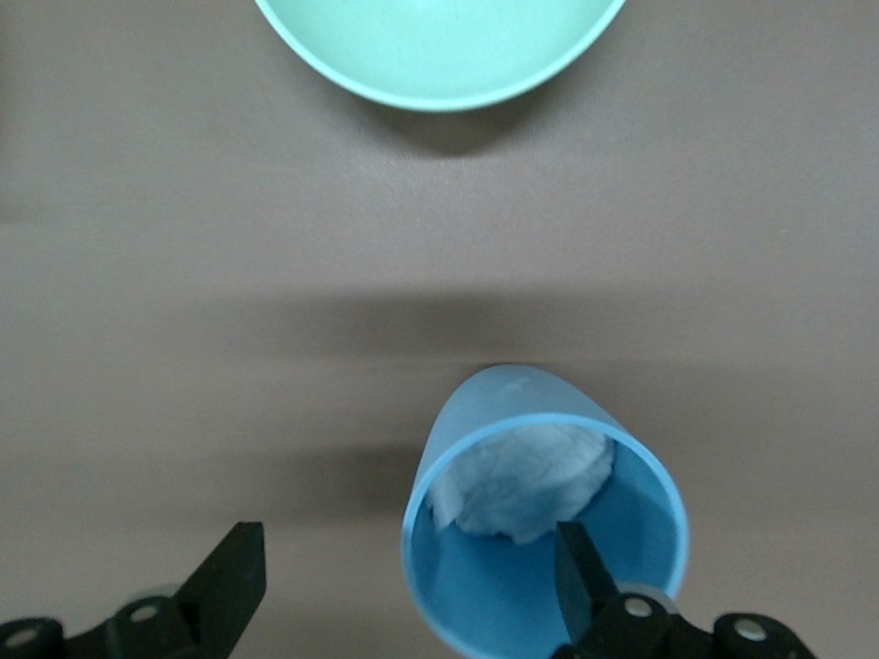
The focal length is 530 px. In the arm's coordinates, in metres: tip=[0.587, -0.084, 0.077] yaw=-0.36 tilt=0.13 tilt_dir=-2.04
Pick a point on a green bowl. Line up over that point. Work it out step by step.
Green bowl: at (434, 55)
Where the gripper would land: (410, 536)
Error right in the picture ≈ 0.009 m
Error up in the picture ≈ 0.160 m
Picture right, in the arm's axes = (cos(yaw), sin(yaw)) = (cos(-0.36), sin(-0.36)) = (0.936, -0.352)
Picture up, in the arm's axes = (-sin(yaw), cos(yaw)) = (0.352, 0.936)
Move = error right × picture right + error up × picture up = 0.009 × (0.936, -0.352) + 0.160 × (0.352, 0.936) = (0.065, 0.147) m
New position = tip + move = (0.587, -0.084) + (0.065, 0.147) = (0.652, 0.063) m
Distance to move = √(0.065² + 0.147²) = 0.161 m
Lined up before the move (within 0.02 m)? 0.161 ≥ 0.02, so no
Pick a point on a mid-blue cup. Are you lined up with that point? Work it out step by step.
Mid-blue cup: at (484, 591)
Where the gripper would land: (410, 536)
Error right in the picture ≈ 0.024 m
Error up in the picture ≈ -0.029 m
Picture right, in the arm's axes = (cos(yaw), sin(yaw)) = (cos(-0.36), sin(-0.36)) = (0.936, -0.352)
Picture up, in the arm's axes = (-sin(yaw), cos(yaw)) = (0.352, 0.936)
Move = error right × picture right + error up × picture up = 0.024 × (0.936, -0.352) + (-0.029) × (0.352, 0.936) = (0.012, -0.036) m
New position = tip + move = (0.587, -0.084) + (0.012, -0.036) = (0.599, -0.120) m
Distance to move = √(0.012² + (-0.036)²) = 0.038 m
Lined up (within 0.02 m)? 0.038 ≥ 0.02, so no
